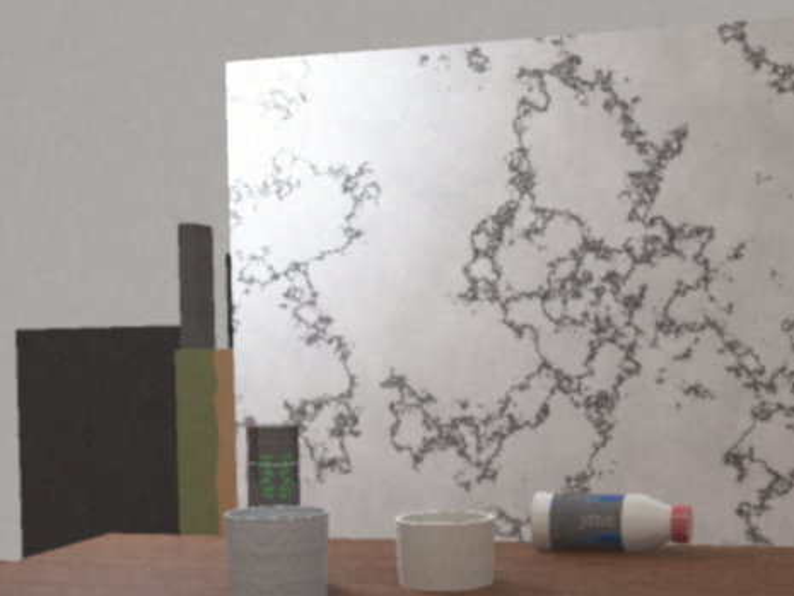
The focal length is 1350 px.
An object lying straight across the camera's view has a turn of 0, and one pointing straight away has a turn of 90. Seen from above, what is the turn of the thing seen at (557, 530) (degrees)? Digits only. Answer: 20
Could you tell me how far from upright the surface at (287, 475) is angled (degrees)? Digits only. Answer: 0
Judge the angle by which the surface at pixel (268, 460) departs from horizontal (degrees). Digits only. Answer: 90
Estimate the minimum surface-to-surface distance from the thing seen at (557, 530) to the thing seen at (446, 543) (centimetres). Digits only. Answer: 10
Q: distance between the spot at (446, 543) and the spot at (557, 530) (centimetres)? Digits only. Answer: 17
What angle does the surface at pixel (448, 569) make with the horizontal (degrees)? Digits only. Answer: 87
